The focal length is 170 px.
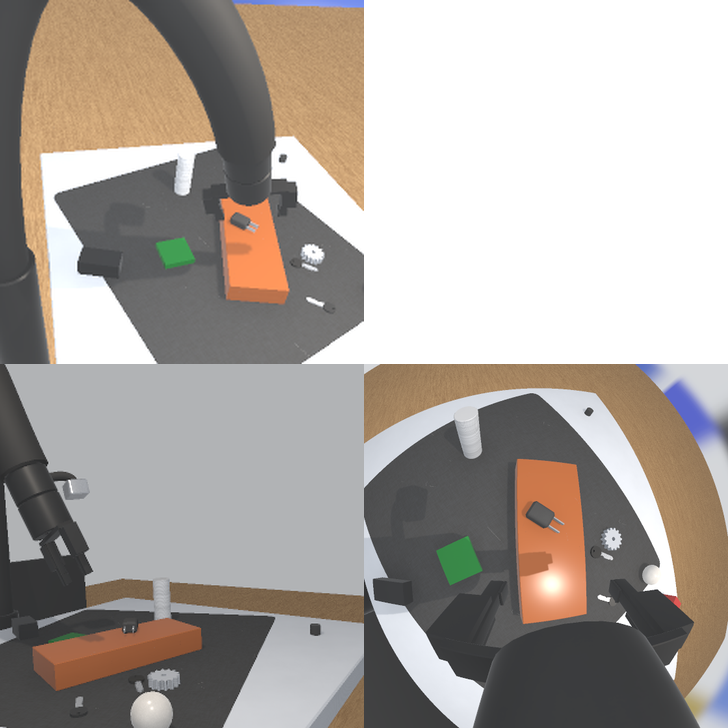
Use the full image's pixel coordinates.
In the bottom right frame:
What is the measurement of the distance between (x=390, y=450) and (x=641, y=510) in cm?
53.6

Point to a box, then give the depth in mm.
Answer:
[546, 548], 214 mm

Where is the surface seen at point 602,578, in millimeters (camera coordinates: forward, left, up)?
(271, -98, -55)

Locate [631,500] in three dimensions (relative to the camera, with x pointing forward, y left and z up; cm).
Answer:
(30.3, -17.4, 9.3)

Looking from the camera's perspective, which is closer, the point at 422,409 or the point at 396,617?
the point at 396,617

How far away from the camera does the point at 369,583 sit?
0.536 feet

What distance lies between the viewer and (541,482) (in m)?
0.219

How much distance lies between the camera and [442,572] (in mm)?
206

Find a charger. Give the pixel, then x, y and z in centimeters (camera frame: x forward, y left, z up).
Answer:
(542,516), at (19.7, 0.4, 3.5)

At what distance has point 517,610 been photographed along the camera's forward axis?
0.231m

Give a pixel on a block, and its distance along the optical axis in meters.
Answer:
[392, 591], 0.158 meters

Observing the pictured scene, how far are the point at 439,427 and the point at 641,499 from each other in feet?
1.453

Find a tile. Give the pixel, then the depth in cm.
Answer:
(459, 560), 20.6 cm

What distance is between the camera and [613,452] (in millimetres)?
304

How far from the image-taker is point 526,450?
0.252 m

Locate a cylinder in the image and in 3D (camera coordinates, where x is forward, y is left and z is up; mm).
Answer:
[469,431], at (162, 99, 148)

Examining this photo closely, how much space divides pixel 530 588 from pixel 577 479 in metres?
0.169

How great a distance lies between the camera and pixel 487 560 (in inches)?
8.88

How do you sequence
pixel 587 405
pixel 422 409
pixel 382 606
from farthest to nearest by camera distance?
pixel 422 409 → pixel 587 405 → pixel 382 606

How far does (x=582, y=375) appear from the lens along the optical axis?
1.360 m

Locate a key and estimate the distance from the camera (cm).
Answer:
(599, 553), 26.8 cm

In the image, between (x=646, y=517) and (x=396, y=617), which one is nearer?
(x=396, y=617)

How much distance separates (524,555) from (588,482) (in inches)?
7.06
